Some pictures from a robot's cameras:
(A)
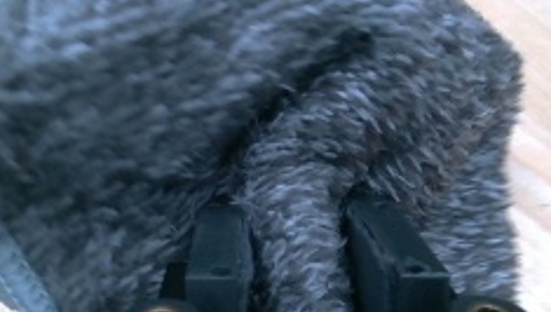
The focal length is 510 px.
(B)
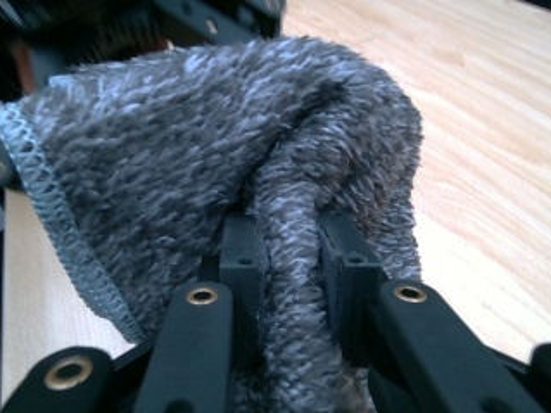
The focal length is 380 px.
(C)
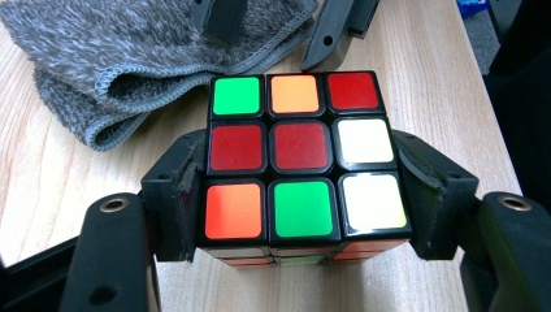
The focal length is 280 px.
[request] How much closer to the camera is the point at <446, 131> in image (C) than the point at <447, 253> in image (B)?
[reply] 7.6 centimetres.
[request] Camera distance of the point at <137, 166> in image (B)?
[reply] 7.5 centimetres.
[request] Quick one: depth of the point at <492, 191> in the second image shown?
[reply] 25.9 centimetres.
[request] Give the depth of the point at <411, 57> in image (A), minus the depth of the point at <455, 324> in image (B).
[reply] 2.9 centimetres.
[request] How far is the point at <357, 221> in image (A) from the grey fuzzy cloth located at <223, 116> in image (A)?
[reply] 2.8 centimetres.
